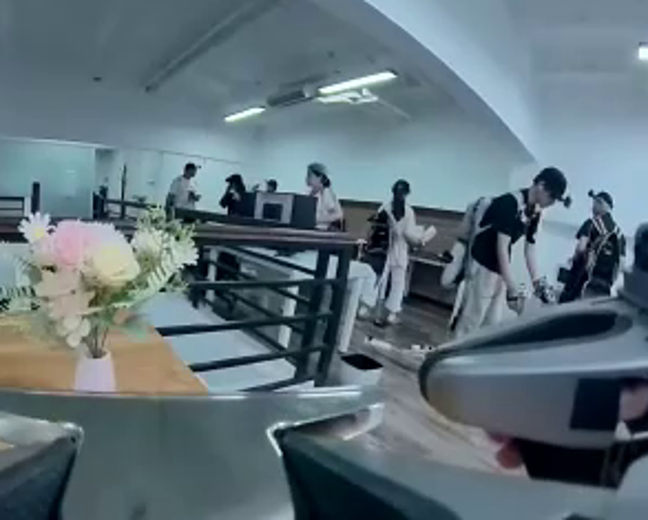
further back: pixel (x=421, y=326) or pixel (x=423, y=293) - Pixel (x=423, y=293)
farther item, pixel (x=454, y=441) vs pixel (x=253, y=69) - Pixel (x=253, y=69)
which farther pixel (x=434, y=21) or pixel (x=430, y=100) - Pixel (x=430, y=100)
